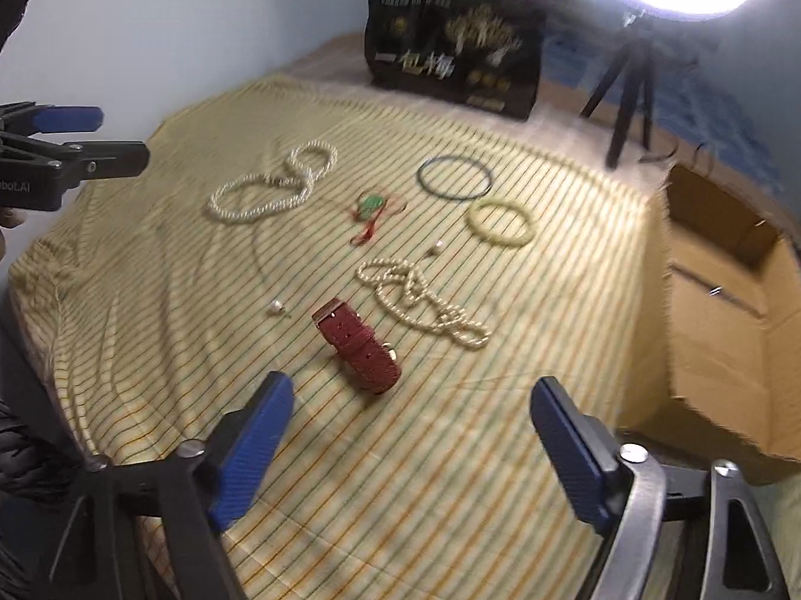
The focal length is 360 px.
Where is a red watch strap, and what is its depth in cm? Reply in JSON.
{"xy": [339, 324], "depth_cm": 17.6}
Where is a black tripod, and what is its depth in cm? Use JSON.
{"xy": [635, 55], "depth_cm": 30.6}
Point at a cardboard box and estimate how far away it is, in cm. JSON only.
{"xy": [710, 332], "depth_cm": 22.3}
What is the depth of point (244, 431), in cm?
7.6
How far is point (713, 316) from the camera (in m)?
0.23
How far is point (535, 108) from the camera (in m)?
0.45
